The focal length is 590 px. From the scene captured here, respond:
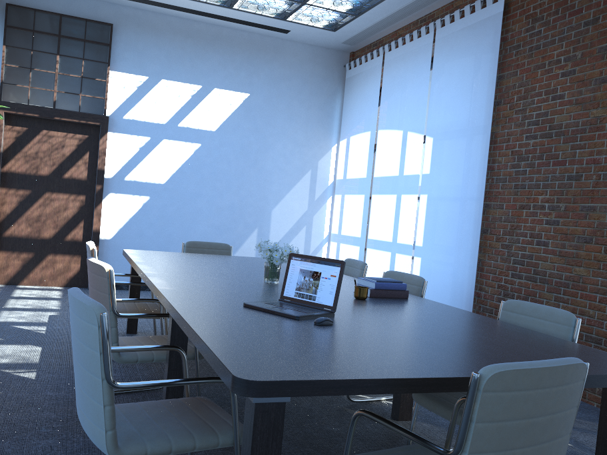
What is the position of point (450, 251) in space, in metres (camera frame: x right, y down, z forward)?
(1.62, 0.27, 6.50)

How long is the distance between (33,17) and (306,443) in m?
7.05

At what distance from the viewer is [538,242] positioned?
538 cm

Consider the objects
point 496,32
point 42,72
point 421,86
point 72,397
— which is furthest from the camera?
point 42,72

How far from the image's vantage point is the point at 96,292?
3494 millimetres

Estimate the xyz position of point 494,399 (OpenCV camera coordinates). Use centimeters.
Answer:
(55, 49, 168)

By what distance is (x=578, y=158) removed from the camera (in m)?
5.03

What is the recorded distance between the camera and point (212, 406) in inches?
104

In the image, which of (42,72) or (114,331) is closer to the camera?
(114,331)

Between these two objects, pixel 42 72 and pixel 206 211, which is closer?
pixel 42 72

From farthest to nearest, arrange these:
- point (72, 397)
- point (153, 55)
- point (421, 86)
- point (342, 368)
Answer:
1. point (153, 55)
2. point (421, 86)
3. point (72, 397)
4. point (342, 368)

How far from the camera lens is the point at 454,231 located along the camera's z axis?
6.46m

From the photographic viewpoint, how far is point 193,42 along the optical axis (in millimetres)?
8717

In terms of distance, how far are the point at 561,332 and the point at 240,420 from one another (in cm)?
195

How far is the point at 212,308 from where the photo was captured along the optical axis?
2.85 metres

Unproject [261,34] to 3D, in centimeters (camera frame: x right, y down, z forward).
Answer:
(-64, -294, 907)

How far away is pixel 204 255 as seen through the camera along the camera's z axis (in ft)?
19.6

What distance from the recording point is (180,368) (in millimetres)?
3348

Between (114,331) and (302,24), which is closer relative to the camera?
(114,331)

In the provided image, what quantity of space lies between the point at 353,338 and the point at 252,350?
20.8 inches

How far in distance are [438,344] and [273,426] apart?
3.08 feet

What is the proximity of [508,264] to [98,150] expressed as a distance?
5.74m

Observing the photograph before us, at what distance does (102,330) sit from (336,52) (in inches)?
324
